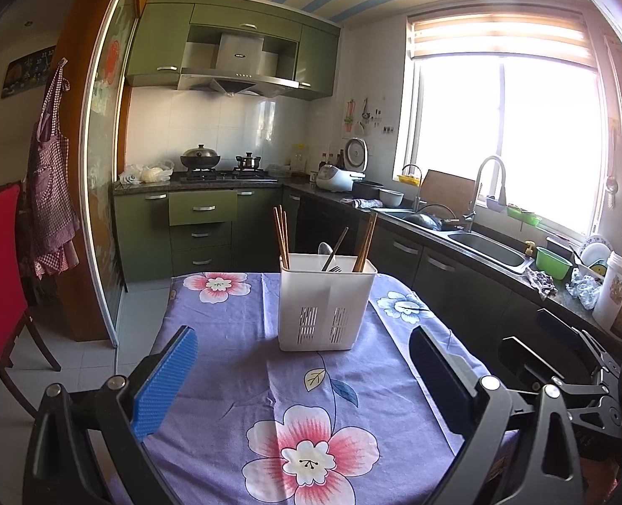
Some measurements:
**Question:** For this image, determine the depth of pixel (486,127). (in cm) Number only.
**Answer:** 117.3

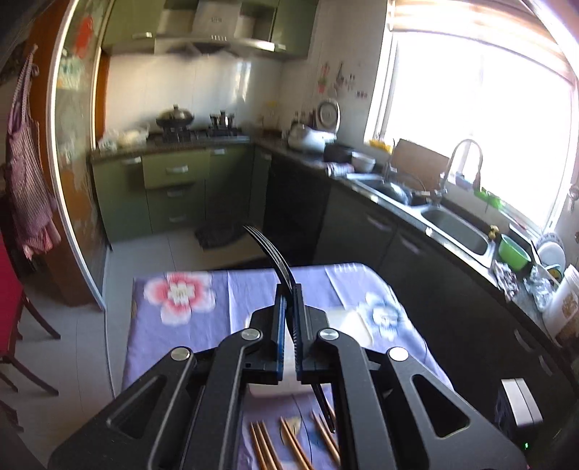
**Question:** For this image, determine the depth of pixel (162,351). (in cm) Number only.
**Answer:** 31.0

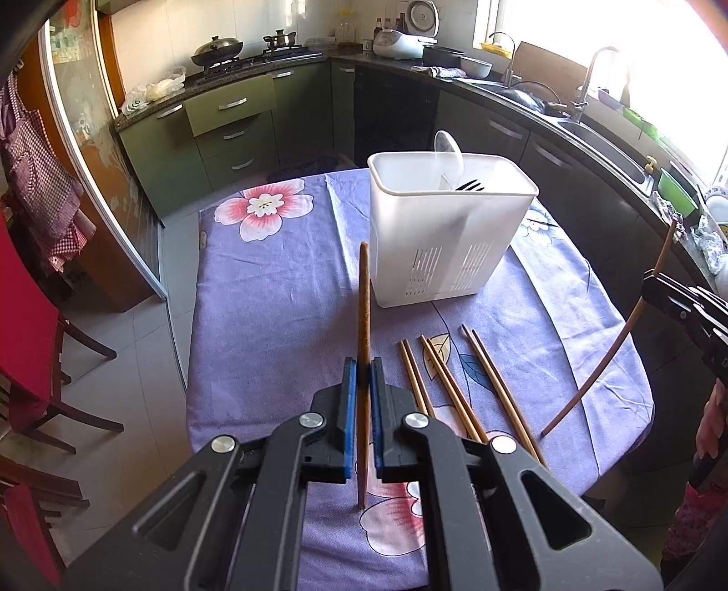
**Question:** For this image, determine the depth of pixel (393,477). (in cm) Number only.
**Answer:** 6.7

